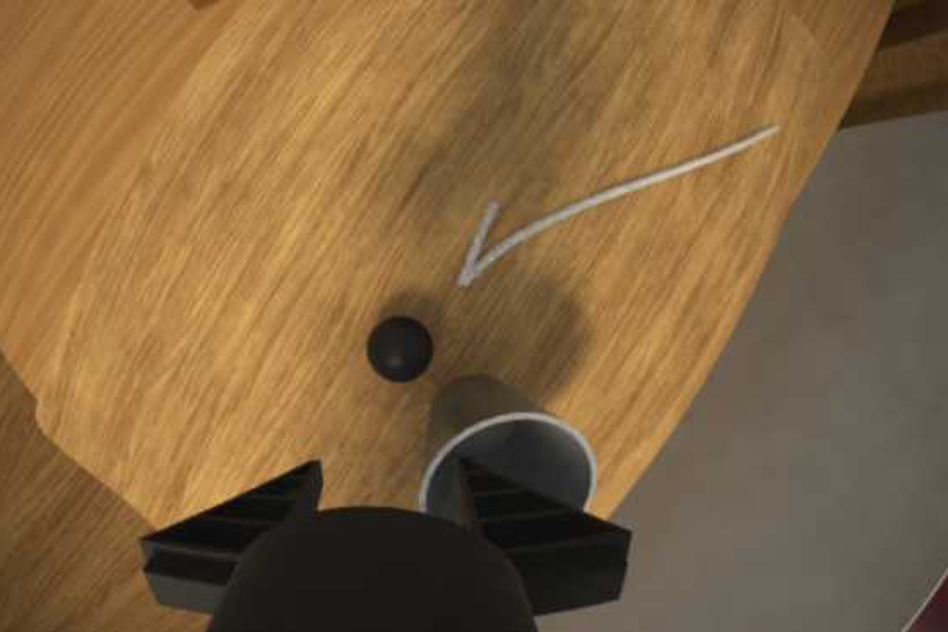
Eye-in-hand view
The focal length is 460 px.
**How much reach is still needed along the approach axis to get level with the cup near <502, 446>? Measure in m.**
0.144

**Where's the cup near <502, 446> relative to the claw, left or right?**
right

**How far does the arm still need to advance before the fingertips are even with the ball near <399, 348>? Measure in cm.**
10.9

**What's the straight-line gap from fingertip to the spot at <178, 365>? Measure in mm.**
207

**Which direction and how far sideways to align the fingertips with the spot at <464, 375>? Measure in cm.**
right: 4.4

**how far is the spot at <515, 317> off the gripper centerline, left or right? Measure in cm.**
right: 7.7

